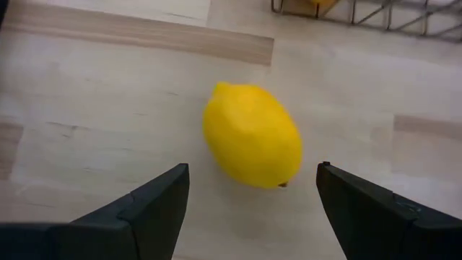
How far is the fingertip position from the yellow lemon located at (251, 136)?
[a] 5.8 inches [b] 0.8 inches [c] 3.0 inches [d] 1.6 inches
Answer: [b]
